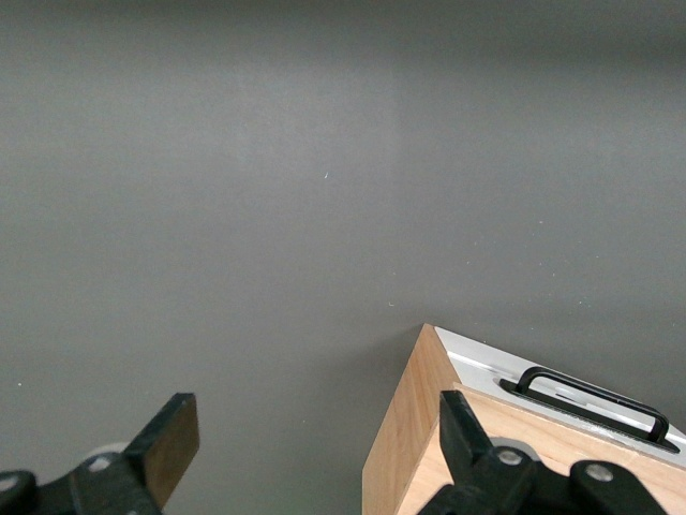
[request] Give the depth of the handle at <609, 396> relative to the camera.
A: 44.8 centimeters
B: 20.5 centimeters
[reply] A
[request] What's the distance to pixel <119, 483> from the camera position?
A: 9.7 centimeters
B: 6.9 centimeters
C: 13.6 centimeters
[reply] A
[request] distance camera pixel <451, 322>
A: 121.0 centimeters
B: 60.5 centimeters
[reply] B
[request] From this vantage point, how far off is pixel <394, 241>?
A: 59.1 centimeters
B: 29.4 centimeters
C: 239.2 centimeters
D: 118.9 centimeters
[reply] A
